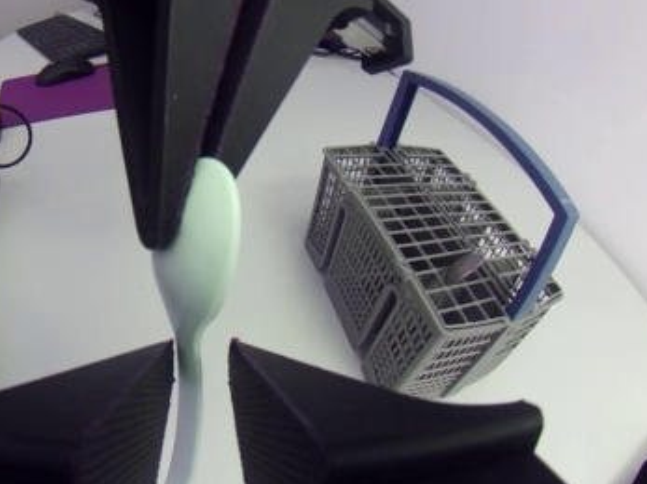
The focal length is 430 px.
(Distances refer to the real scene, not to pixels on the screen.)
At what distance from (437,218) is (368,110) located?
0.506 m

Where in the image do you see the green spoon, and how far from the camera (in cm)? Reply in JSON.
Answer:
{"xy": [202, 270], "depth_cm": 8.2}

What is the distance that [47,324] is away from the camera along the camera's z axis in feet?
1.024

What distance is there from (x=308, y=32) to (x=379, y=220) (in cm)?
24.4

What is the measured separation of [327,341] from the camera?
1.252 ft

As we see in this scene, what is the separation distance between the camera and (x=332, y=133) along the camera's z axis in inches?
27.35

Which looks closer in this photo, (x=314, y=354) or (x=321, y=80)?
(x=314, y=354)

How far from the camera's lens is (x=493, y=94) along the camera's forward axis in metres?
0.808

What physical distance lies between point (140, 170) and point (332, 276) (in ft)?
1.084

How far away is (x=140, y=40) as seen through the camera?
0.088m

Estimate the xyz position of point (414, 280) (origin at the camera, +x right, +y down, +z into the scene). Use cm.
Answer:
(6.4, 2.6, 28.8)

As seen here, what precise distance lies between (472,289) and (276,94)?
251 millimetres

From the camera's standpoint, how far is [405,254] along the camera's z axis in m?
0.317

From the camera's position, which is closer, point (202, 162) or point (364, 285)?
point (202, 162)

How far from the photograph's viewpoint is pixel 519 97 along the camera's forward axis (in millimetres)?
755

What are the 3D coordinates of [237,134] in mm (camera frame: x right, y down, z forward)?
(-17, -22, 85)

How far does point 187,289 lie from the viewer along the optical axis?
3.29 inches

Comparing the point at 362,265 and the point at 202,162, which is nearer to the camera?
the point at 202,162
